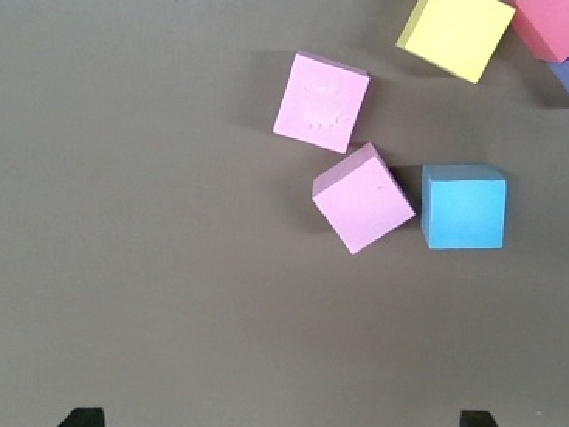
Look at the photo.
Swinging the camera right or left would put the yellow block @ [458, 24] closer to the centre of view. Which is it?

right

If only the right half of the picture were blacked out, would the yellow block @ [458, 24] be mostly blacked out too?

yes

